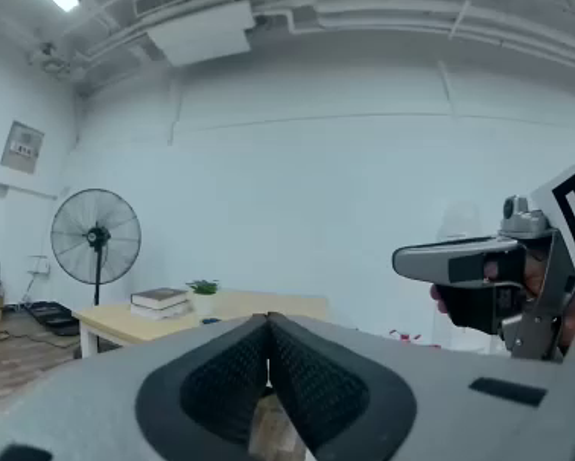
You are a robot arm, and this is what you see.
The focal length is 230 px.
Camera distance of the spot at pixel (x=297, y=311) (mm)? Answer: 1168 millimeters
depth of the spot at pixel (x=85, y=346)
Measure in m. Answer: 0.68 meters
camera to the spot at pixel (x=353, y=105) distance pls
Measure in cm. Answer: 172 centimeters
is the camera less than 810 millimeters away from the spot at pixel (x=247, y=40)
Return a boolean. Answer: False
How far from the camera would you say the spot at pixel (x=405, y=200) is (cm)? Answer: 163 centimeters
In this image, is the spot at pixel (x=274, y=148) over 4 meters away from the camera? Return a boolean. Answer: False
